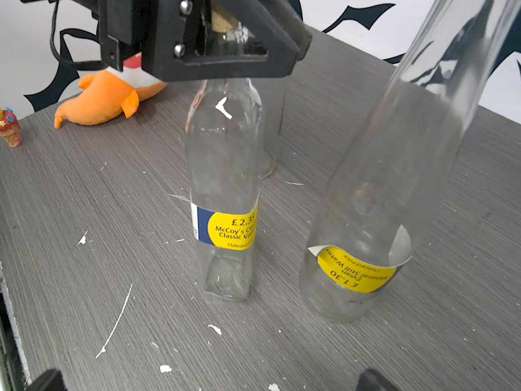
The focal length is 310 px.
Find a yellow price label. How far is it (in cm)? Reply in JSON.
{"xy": [227, 227], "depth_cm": 23.6}
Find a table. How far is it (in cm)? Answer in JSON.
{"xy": [506, 334], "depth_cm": 29.0}
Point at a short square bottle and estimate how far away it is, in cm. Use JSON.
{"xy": [224, 167], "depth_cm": 19.8}
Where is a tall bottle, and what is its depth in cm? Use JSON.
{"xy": [411, 167], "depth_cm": 16.2}
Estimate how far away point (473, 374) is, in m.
0.27
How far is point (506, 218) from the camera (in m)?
0.36
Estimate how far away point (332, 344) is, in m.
0.30
